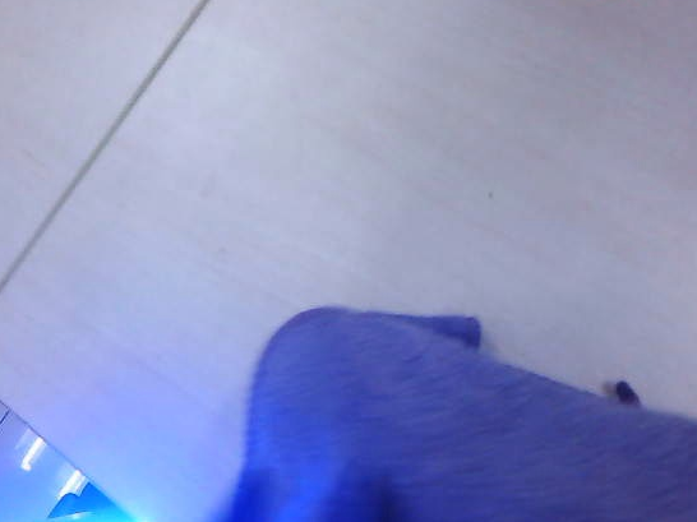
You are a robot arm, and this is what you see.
Prompt: How distant is the lavender cloth at (489, 444) from pixel (282, 87) in cm?
Response: It's about 17.1 centimetres.

Prompt: How distant is pixel (331, 281) from pixel (178, 341) in cm?
Response: It's about 6.9 centimetres.

Prompt: How distant is pixel (327, 440) from pixel (472, 202) in cm?
Response: It's about 10.8 centimetres.

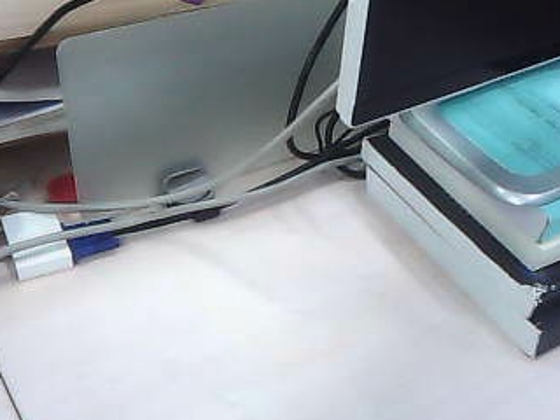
Prompt: How distant is pixel (555, 373) from pixel (321, 263) in cm?
Response: It's about 19.1 centimetres.

Prompt: How distant is pixel (294, 30) from pixel (60, 32) in cm?
Response: It's about 17.4 centimetres.

Prompt: How distant is pixel (534, 83) from pixel (403, 277) in cm?
Response: It's about 19.9 centimetres.

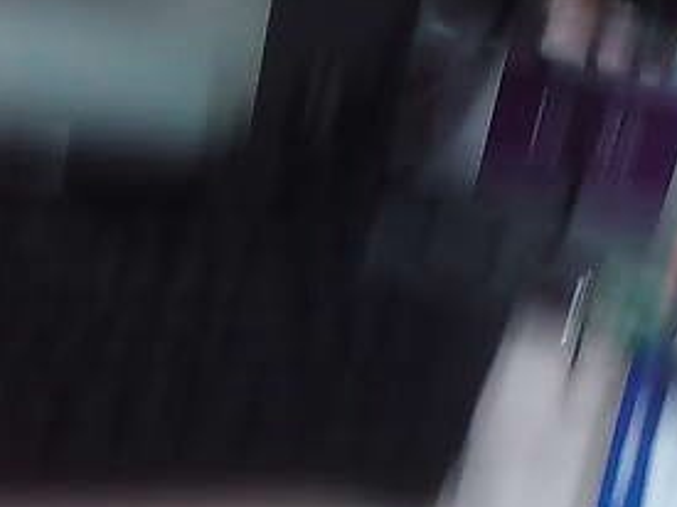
Prompt: How distant is pixel (641, 454) from pixel (348, 20) in cm?
Response: It's about 25.7 centimetres.

Prompt: How distant is pixel (673, 102) from pixel (308, 471) in cm?
Response: It's about 29.4 centimetres.

Prompt: How distant is pixel (454, 367) from pixel (269, 57) in cm?
Response: It's about 18.6 centimetres.

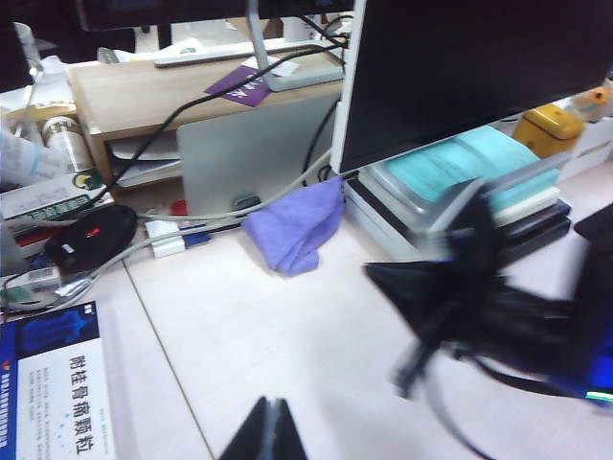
Prompt: How distant is the white-and-blue box at (57, 403) from pixel (109, 412) in cm?
Response: It's about 4.9 centimetres.

Prompt: How distant is pixel (158, 126) from pixel (559, 407) in cm?
Response: It's about 58.3 centimetres.

Prompt: How distant is pixel (115, 172) from pixel (421, 443) in cm?
Response: It's about 49.2 centimetres.

